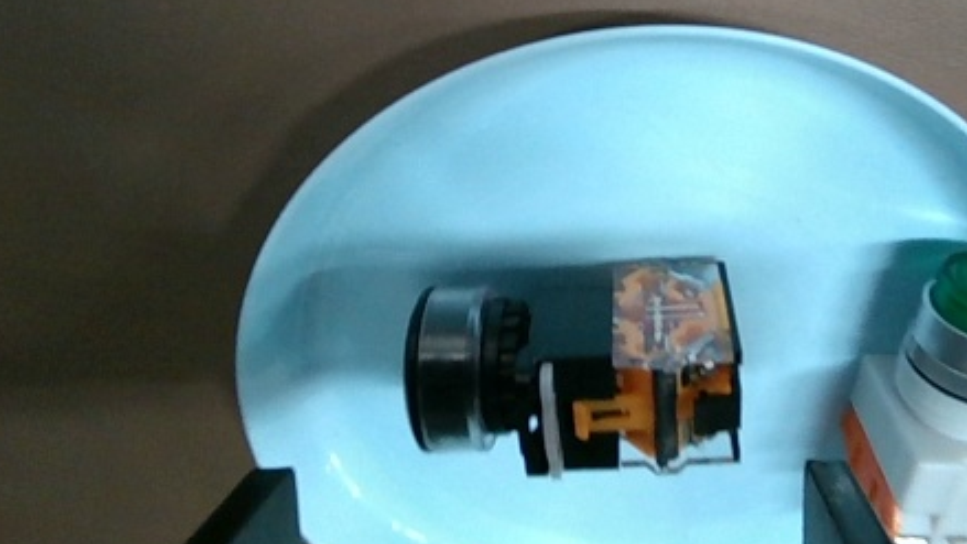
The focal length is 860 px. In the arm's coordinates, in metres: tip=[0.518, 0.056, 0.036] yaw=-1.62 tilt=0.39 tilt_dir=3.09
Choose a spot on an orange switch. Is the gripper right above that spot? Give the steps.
Orange switch: at (580, 364)
Where the gripper would land: (558, 464)
Gap right in the image ≈ 0.005 m
Gap up in the image ≈ 0.021 m
Image right, in the arm's axes = (cos(yaw), sin(yaw)) = (cos(-1.62), sin(-1.62)) = (-0.049, -0.999)
Image up, in the arm's axes = (-sin(yaw), cos(yaw)) = (0.999, -0.049)
Move = gap right · image right + gap up · image up = 0.005 · (-0.049, -0.999) + 0.021 · (0.999, -0.049) = (0.021, -0.006) m
Target = tip + move = (0.518, 0.056) + (0.021, -0.006) = (0.539, 0.050) m
Distance to move = √(0.021² + (-0.006)²) = 0.022 m
Lined up (within 0.02 m)? 0.022 ≥ 0.02, so no
